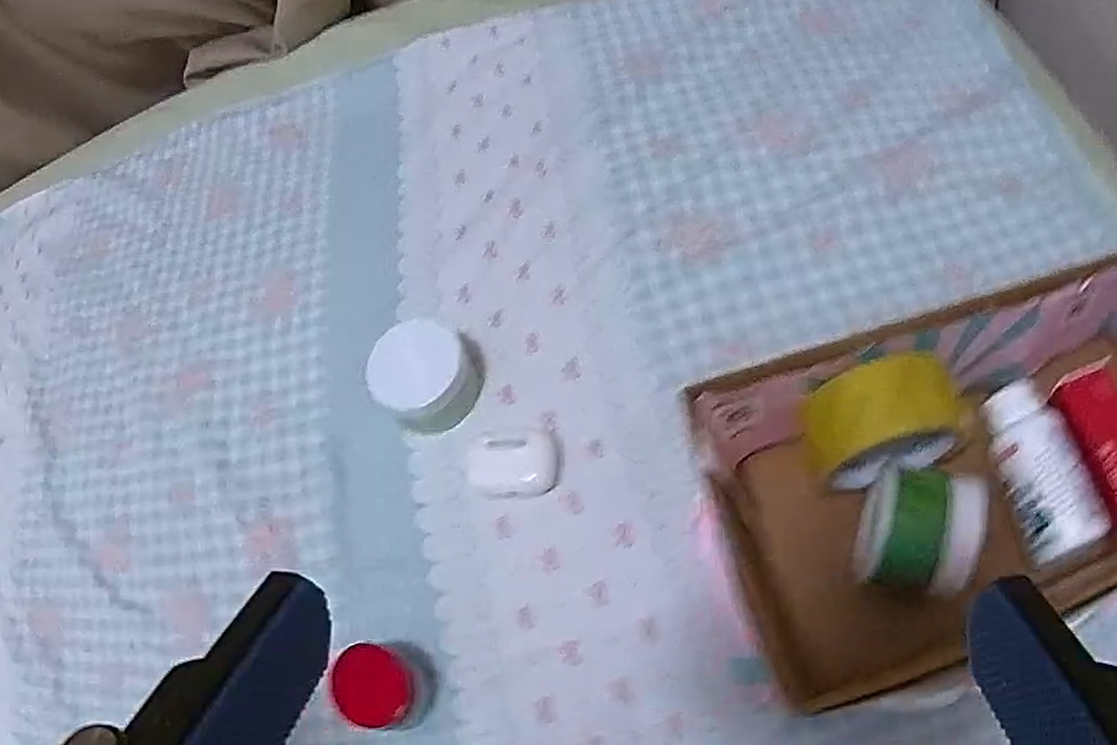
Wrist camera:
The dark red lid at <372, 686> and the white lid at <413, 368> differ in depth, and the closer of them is the dark red lid.
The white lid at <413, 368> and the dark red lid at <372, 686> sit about 0.203m from each other.
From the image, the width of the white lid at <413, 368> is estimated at 0.068m.
